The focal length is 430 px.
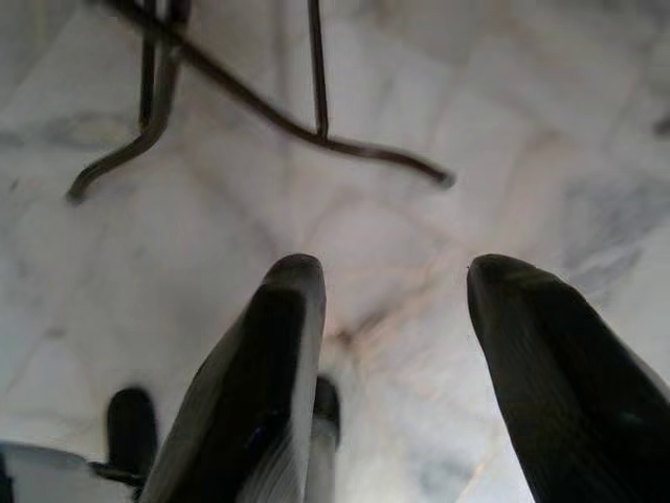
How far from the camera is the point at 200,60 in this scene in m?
0.400

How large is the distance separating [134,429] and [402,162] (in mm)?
563

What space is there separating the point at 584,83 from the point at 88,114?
3.242 feet

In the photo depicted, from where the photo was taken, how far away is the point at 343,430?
61.8 cm

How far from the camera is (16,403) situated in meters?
0.662

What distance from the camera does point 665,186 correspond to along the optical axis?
2.410ft

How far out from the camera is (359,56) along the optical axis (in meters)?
0.830

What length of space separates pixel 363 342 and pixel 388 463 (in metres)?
0.174

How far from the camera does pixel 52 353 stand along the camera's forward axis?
678 millimetres

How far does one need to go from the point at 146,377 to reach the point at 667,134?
1021 millimetres

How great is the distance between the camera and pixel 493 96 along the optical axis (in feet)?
2.682

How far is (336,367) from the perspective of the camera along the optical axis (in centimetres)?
64.0

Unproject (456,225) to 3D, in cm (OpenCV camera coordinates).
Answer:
(19.8, -3.7, 69.0)

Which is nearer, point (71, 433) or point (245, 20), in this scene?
point (71, 433)

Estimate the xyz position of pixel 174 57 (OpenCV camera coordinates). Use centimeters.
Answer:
(-15.2, -18.0, 39.4)

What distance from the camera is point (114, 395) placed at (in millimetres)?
657

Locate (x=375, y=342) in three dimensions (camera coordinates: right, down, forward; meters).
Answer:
(0.060, 0.143, 0.646)

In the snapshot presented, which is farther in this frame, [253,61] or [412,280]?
[253,61]

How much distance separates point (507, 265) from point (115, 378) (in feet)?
2.357

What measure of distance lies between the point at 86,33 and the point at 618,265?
1.092 m

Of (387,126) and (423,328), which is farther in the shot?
(387,126)
